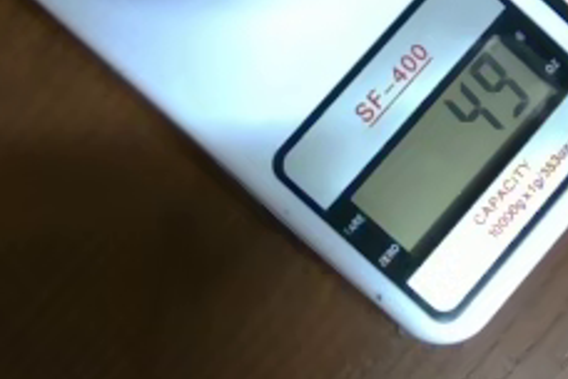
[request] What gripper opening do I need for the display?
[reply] 1.8 cm
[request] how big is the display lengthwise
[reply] 5.0 cm
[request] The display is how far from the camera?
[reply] 18.3 cm
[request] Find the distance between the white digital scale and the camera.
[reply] 18.2 cm
